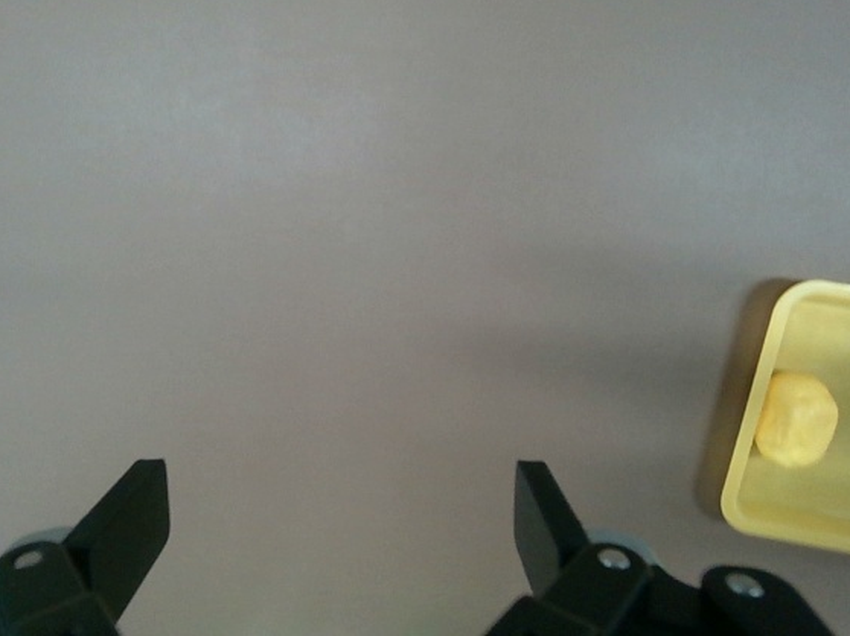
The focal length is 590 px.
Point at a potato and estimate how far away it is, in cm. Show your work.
Pixel: (795, 422)
Edge pixels: (783, 465), (812, 377)
Span in pixels = sqrt((812 - 783)^2 + (465 - 377)^2) = 93 px
Actual span ≈ 9.0 cm
Distance from the camera = focal length * actual span / span in pixels = 590 * 9.0 / 93 = 57.1 cm
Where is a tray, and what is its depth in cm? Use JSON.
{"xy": [783, 508], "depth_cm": 61.4}
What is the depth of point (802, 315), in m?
0.581
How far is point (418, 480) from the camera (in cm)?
64.1
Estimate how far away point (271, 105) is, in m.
0.592
